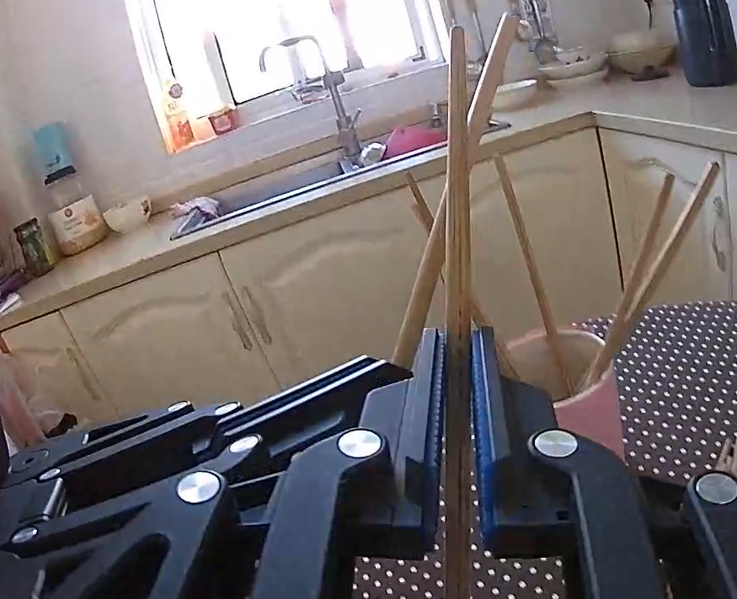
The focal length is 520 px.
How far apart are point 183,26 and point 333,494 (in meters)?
1.729

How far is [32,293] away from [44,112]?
620mm

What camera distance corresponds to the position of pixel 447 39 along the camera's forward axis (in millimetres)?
1453

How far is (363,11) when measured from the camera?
148.6cm

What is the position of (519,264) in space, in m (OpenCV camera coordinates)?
(0.336, -0.074, 1.127)

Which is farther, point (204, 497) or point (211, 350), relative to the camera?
point (211, 350)

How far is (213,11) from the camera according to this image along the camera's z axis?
1.427 metres

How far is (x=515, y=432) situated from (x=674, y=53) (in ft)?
5.675

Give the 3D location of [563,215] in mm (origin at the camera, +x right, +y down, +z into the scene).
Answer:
(438, -185, 1097)

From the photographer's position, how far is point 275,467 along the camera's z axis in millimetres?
118

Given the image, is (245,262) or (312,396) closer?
(312,396)

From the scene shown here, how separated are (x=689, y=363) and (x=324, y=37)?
1.489 m

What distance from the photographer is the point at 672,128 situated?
0.760 m

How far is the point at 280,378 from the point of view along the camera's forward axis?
1.159 m

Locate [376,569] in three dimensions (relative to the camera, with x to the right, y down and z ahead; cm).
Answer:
(-0.2, 19.7, 34.2)

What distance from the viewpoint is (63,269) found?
4.060ft

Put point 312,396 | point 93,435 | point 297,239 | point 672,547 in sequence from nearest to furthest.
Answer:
point 672,547 < point 312,396 < point 93,435 < point 297,239

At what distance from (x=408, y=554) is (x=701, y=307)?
0.500 m

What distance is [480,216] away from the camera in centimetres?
107.3

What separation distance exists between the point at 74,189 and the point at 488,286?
126.2cm

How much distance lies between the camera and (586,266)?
115.6cm

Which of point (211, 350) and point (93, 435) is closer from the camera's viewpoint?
point (93, 435)

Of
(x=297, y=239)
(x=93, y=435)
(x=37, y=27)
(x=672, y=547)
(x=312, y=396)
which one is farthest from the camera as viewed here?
(x=37, y=27)
